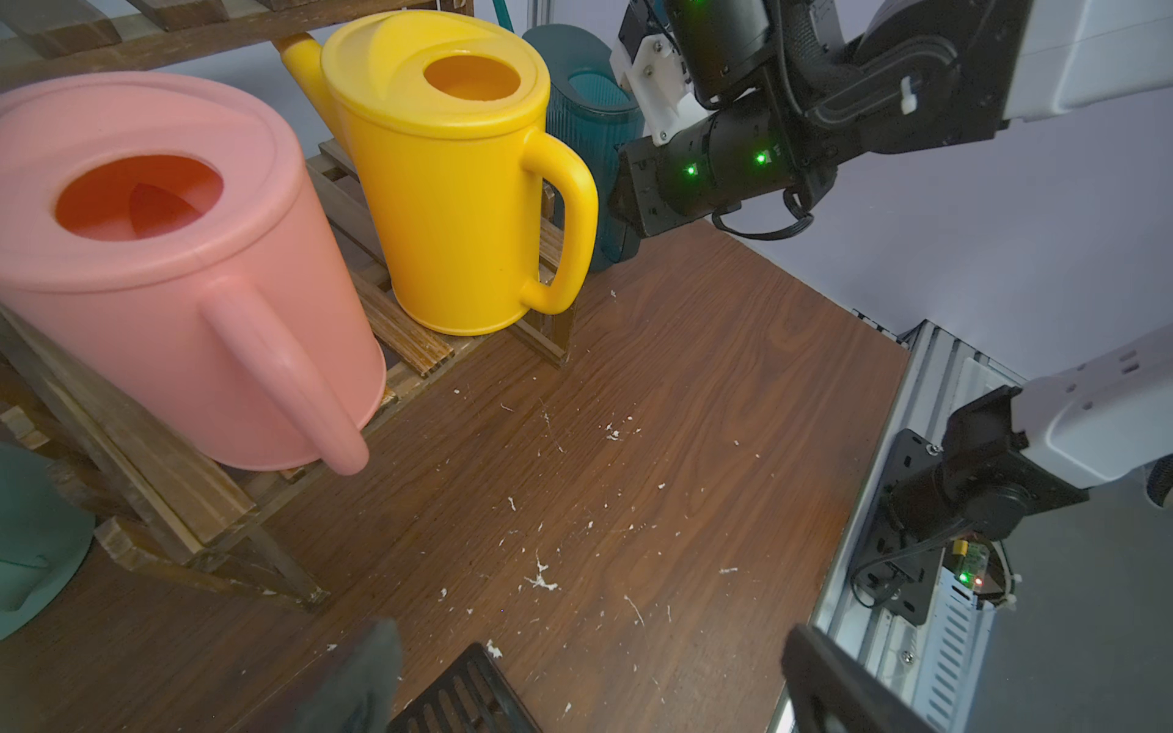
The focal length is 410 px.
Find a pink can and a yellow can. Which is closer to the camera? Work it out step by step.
Pink can: pixel (173, 266), depth ≈ 11.5 cm
Yellow can: pixel (425, 87), depth ≈ 17.6 cm
Compare the depths: 11.5 < 17.6
Closer: pink can
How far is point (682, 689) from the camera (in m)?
0.322
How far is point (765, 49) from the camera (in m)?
0.217
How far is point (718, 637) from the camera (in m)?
0.347
